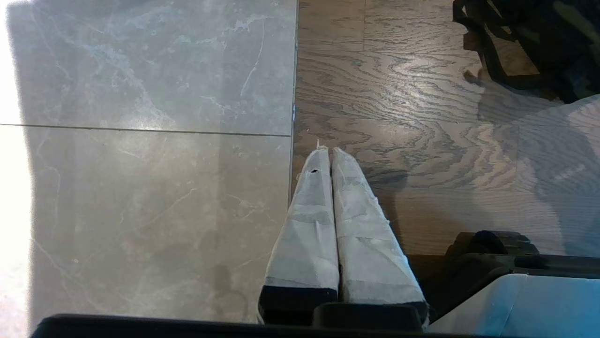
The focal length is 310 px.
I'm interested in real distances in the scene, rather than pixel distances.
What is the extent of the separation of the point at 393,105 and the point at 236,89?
30.3 cm

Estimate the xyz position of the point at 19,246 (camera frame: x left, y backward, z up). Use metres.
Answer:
(0.594, -0.609, -0.149)

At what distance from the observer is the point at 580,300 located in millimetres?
333

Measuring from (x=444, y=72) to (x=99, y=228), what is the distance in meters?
0.745

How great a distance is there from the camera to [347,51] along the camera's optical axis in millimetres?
574

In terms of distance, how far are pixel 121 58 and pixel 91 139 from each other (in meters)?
0.171

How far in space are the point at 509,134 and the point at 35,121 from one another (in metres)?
0.932

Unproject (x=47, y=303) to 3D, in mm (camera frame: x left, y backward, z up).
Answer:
(536, -610, -268)

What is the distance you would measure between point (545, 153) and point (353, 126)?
14.56 inches

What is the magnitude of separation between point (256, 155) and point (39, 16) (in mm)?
510

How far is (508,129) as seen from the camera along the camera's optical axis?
57.4cm

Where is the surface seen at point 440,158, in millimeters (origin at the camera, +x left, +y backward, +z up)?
(-259, -579, 29)

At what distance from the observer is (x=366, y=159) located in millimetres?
581

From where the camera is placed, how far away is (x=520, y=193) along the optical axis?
0.579m

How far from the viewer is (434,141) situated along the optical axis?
22.73 inches

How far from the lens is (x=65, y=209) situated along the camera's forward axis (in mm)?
598

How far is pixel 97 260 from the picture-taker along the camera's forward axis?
1.970 ft

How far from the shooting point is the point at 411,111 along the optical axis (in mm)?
576
